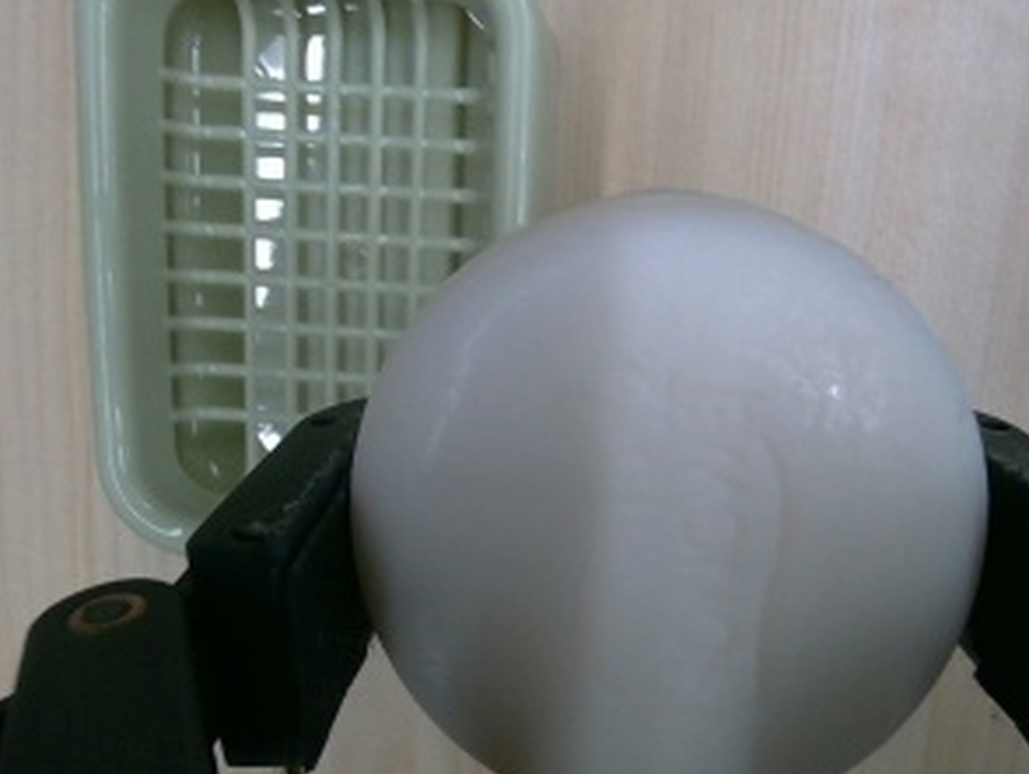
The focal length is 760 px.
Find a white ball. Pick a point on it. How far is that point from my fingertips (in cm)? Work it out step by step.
Where the fingertips would meet: at (646, 450), depth: about 11.4 cm
White ball: at (670, 495), depth: about 6.9 cm
Ahead = object depth - fingertip depth = 6.9 - 11.4 = -4.5 cm
Right of the fingertips: about -0.2 cm
Down from the fingertips: about 0.1 cm
Total distance = sqrt(ahead^2 + right^2 + down^2) = sqrt((-4.5)^2 + (-0.2)^2 + 0.1^2) = 4.5 cm
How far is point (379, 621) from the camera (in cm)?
8.0
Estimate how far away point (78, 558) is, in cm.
19.1
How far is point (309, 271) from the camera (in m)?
0.158
